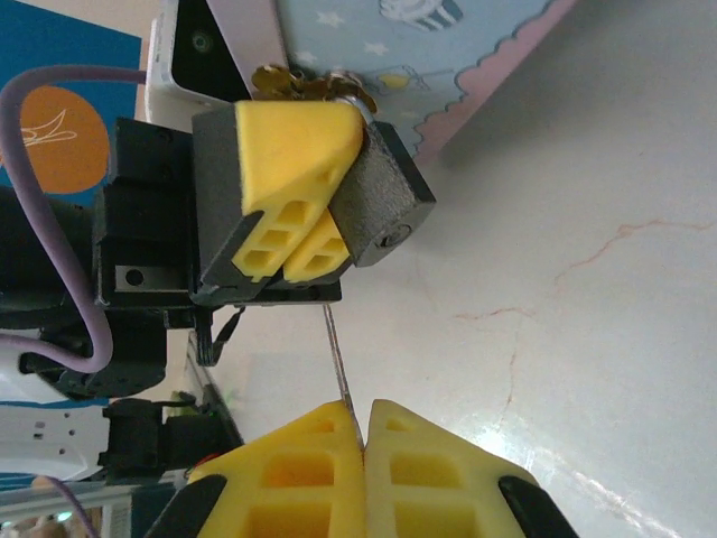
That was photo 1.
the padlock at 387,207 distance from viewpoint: 114 mm
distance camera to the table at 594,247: 146 mm
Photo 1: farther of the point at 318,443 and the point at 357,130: The point at 357,130
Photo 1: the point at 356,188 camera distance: 122 mm
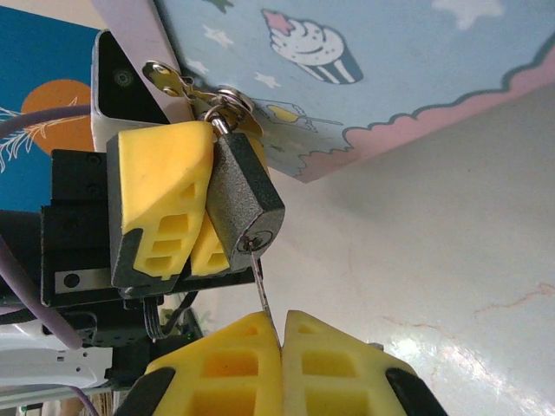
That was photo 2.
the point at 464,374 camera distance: 138 mm
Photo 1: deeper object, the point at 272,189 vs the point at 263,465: The point at 272,189
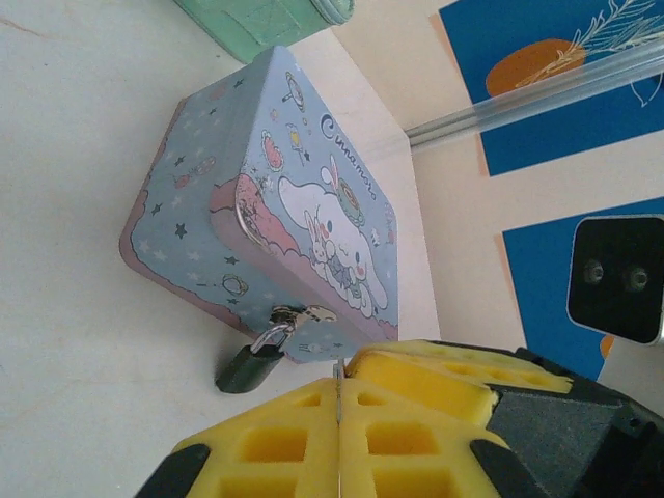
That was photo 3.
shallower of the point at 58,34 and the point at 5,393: The point at 5,393
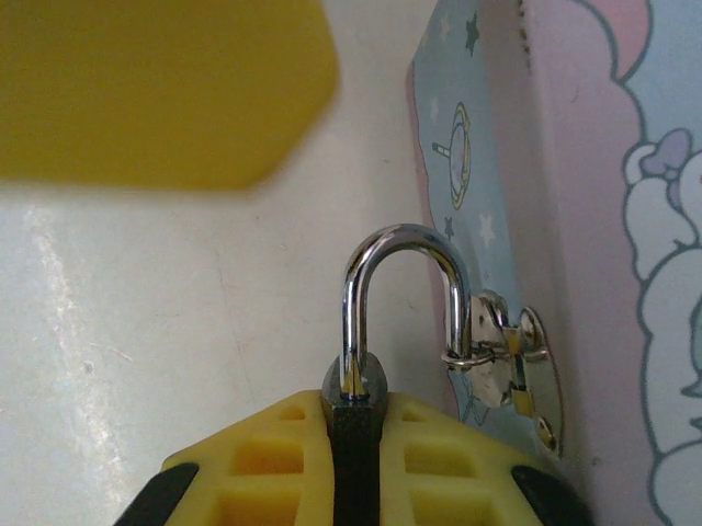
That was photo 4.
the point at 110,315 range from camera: 123 mm
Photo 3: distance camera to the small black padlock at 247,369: 221 mm
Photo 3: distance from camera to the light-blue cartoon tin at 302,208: 205 mm
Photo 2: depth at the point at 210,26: 83 mm
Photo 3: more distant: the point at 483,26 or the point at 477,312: The point at 477,312
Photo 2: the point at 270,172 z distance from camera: 332 mm
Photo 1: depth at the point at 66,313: 215 mm
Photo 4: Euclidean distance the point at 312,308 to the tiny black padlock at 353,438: 56 mm
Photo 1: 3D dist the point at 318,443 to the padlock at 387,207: 62 mm
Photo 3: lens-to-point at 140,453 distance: 179 mm
